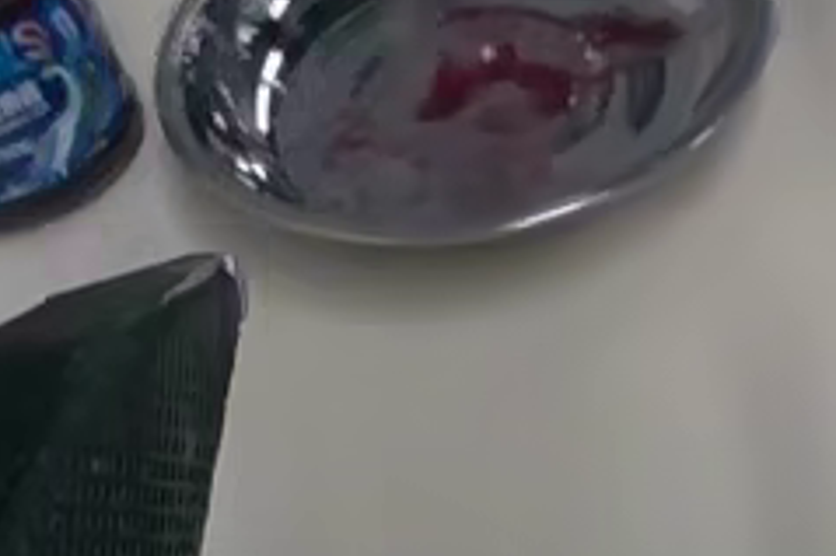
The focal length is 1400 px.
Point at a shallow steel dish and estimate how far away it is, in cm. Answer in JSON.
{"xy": [459, 47], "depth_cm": 33.5}
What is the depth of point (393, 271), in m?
0.30
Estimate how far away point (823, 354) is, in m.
0.27
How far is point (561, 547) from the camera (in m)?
0.24
